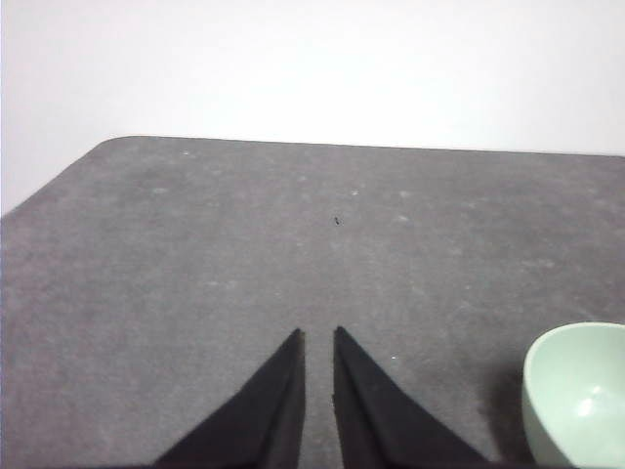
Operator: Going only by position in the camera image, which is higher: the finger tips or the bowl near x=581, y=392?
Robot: the finger tips
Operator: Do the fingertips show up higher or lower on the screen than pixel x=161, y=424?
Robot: higher
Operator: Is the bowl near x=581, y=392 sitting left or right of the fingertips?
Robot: right
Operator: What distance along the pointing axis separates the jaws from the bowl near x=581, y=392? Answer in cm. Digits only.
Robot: 11.2
